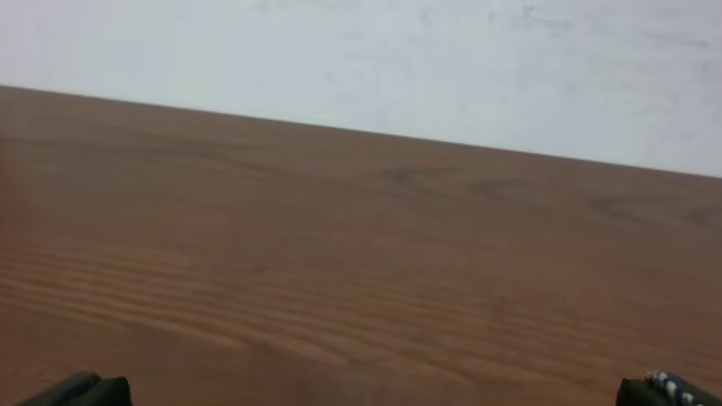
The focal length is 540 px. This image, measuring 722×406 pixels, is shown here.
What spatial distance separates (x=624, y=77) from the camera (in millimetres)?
547

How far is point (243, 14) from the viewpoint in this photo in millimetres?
582

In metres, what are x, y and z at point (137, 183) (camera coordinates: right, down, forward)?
(-0.199, -0.017, 0.488)

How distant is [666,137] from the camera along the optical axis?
22.48 inches

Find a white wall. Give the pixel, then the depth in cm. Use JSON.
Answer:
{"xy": [508, 30], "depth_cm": 54.4}

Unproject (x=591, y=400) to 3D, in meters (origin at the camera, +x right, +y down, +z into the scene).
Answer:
(0.135, 0.115, 0.308)

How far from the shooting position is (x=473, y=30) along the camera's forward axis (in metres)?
0.549

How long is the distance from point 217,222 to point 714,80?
1.656 ft

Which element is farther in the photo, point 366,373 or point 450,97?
point 450,97

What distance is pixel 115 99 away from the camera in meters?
0.657

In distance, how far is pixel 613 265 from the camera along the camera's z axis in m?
0.427

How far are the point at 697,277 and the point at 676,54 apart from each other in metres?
0.240

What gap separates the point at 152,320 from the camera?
342 millimetres

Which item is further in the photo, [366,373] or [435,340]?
[435,340]

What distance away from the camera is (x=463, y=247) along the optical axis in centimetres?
43.4

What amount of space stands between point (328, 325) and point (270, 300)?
0.150 feet

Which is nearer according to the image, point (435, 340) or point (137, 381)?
point (137, 381)

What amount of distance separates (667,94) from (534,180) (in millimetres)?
167
